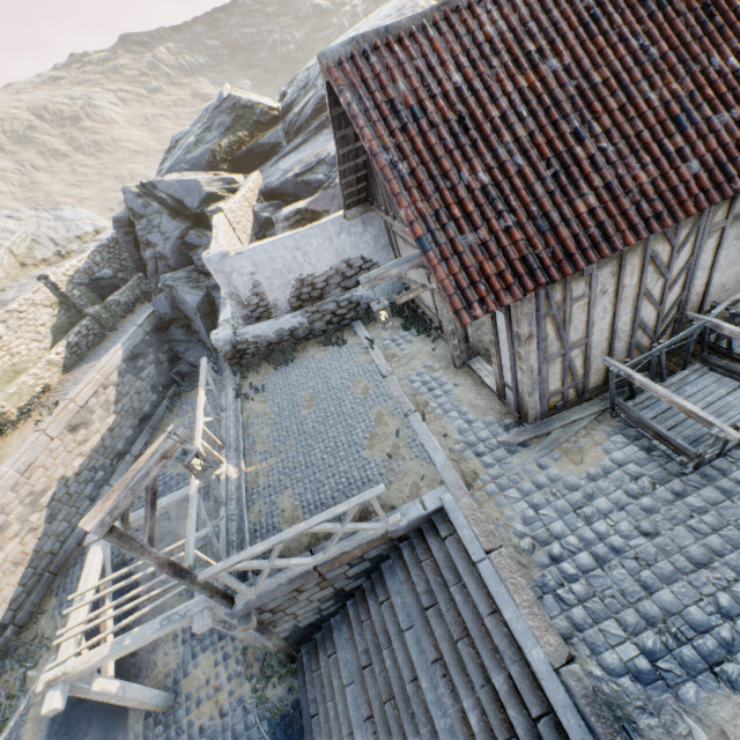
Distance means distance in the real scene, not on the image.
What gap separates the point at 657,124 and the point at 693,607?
6.23 metres

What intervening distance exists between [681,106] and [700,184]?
1.15m

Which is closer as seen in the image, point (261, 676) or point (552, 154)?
point (552, 154)

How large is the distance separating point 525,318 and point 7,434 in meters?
17.7

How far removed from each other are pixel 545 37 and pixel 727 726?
848 centimetres

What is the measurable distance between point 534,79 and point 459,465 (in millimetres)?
6006

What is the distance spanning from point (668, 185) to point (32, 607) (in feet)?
60.8

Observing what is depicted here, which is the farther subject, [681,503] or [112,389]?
[112,389]

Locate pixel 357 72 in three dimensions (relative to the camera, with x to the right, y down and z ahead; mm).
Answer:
(-171, -4206, 5227)

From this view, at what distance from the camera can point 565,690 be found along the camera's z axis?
13.7 feet

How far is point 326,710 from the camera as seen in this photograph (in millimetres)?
6965

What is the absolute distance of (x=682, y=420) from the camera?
5875 millimetres

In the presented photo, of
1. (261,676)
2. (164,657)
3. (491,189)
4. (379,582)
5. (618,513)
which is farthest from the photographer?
(164,657)

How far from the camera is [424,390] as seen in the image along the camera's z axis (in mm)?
8320

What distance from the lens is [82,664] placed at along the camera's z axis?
6.47 m

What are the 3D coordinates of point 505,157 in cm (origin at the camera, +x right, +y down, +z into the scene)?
(186, -291, 507)

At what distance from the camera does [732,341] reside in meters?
6.60

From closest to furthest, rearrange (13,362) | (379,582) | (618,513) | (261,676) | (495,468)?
(618,513), (495,468), (379,582), (261,676), (13,362)

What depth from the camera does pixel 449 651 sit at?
5.39 metres

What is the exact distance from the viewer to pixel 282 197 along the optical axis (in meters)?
18.2

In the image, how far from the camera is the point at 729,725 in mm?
3670

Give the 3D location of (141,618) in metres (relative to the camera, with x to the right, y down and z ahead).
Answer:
(-6.26, 6.80, 10.14)

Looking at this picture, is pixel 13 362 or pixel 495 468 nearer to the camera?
pixel 495 468
